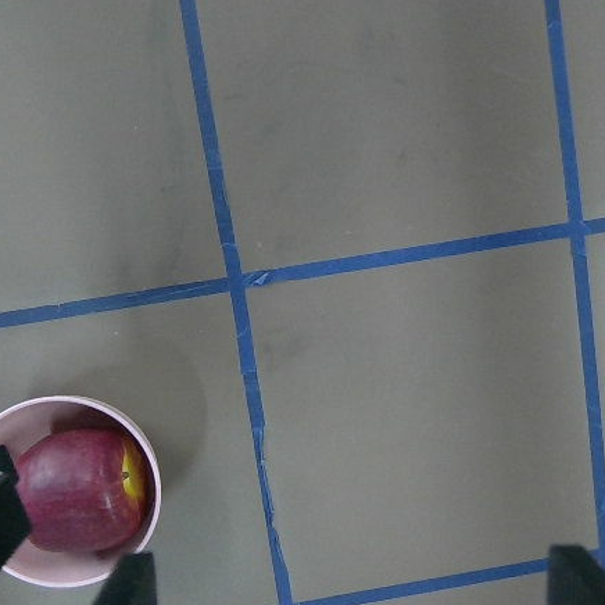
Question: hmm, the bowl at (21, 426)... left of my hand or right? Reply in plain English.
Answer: Left, judging by the image.

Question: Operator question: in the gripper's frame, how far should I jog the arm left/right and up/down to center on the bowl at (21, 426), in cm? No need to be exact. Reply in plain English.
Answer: Move 19 centimetres left and 3 centimetres down.

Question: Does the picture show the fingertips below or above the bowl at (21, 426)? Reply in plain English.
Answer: In the picture, the fingertips are below the bowl at (21, 426).

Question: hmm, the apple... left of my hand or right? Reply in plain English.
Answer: Left, judging by the image.

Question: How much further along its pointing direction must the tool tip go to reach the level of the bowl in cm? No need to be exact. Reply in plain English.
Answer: Still 24 centimetres.

